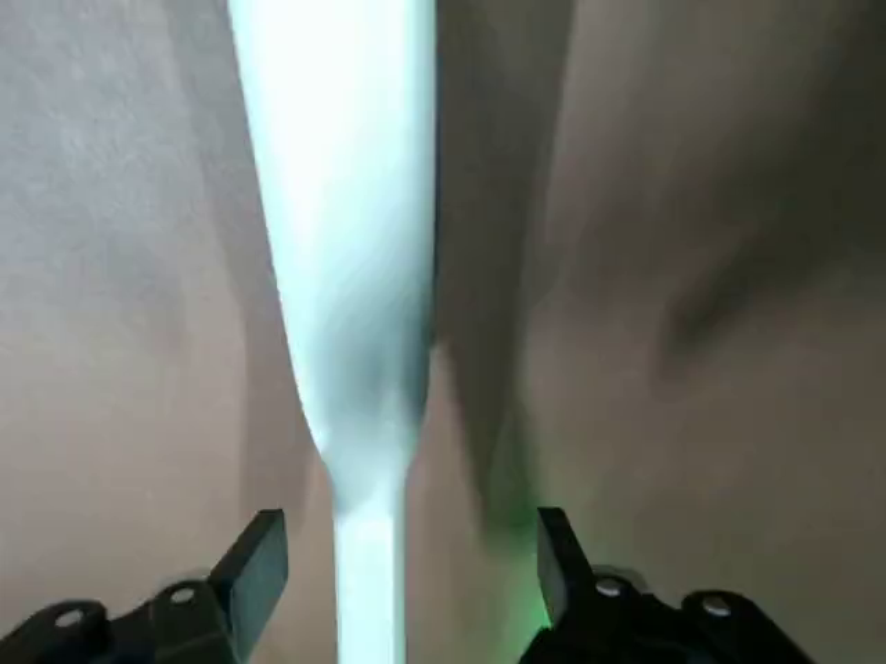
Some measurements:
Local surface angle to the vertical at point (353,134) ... 76°
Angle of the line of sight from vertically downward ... 33°
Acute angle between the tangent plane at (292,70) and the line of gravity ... 76°
